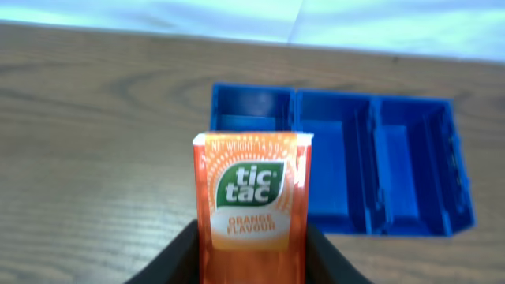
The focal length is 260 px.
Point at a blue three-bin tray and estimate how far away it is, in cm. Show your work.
Position in the image: (410, 225)
Endpoints: (338, 233), (348, 93)
Span in the image = sqrt((348 - 338)**2 + (233 - 93)**2) = 140 px
Actual span ~ 17.8 cm
Depth = focal length * actual span / span in the image = 260 * 17.8 / 140 = 33.1 cm
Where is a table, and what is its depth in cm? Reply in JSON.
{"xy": [94, 158], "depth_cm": 34.4}
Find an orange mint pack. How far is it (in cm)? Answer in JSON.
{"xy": [252, 200], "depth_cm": 7.3}
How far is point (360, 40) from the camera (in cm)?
41.5
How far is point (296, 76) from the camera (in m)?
0.421
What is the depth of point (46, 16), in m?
0.372
